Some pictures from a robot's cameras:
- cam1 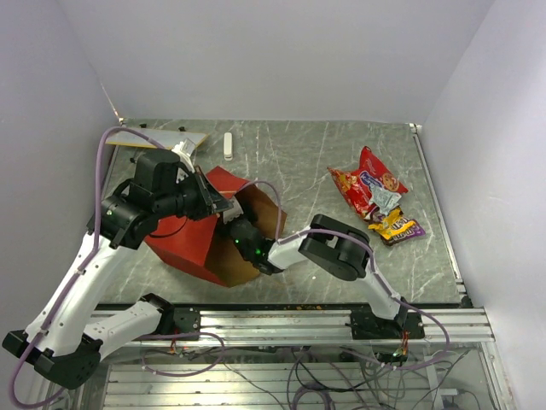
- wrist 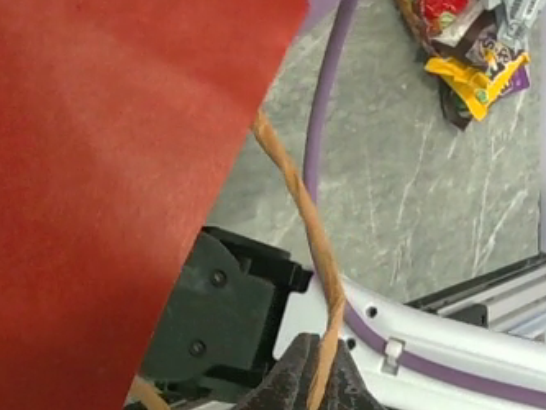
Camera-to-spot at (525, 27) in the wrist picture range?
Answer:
57.1 cm
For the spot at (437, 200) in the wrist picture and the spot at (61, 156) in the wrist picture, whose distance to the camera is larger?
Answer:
The spot at (437, 200) in the wrist picture
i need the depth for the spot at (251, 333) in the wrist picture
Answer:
24.9 cm
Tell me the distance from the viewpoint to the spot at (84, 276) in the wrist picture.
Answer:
15.8 cm
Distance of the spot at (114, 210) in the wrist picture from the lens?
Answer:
16.0 cm
